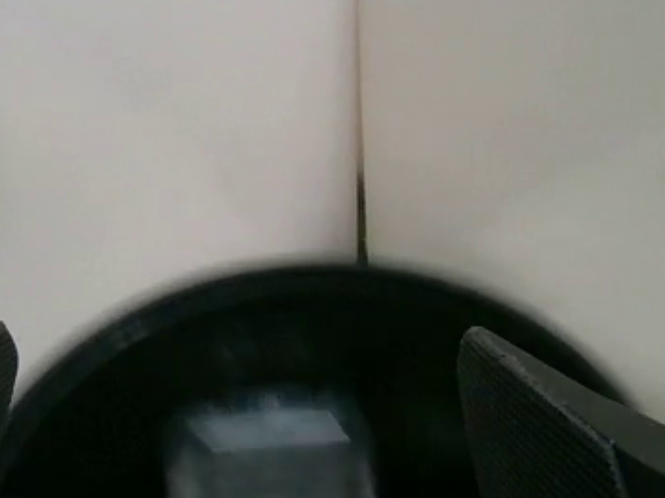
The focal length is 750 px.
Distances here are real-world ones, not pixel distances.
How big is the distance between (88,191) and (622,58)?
1.230 ft

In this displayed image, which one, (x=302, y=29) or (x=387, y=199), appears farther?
(x=387, y=199)

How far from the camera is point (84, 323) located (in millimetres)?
597

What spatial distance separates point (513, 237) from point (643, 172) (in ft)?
0.452

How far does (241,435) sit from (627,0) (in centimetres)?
34.3

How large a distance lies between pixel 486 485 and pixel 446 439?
0.220 meters

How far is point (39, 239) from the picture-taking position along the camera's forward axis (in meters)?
0.534

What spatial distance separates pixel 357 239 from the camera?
0.801 metres

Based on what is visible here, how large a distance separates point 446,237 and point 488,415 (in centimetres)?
56.7

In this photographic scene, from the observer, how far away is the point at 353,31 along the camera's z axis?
25.98 inches

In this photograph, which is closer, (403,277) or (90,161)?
(403,277)

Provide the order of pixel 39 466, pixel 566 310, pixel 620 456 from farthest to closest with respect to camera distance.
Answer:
pixel 566 310 > pixel 39 466 > pixel 620 456

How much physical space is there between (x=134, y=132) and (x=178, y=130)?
39 millimetres

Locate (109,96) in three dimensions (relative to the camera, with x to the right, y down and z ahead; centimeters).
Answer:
(-16.0, -10.9, 52.4)

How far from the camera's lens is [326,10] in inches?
24.76

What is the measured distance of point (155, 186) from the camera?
58.7cm

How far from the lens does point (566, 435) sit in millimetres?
97

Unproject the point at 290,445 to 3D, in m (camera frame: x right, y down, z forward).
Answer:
(-0.019, 0.087, 0.330)

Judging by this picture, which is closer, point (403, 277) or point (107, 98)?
point (403, 277)

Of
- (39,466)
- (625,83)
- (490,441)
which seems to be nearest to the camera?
(490,441)

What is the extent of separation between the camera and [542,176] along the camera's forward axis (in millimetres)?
574

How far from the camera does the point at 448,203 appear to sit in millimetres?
667

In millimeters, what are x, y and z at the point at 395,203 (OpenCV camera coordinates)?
(59, -44, 728)
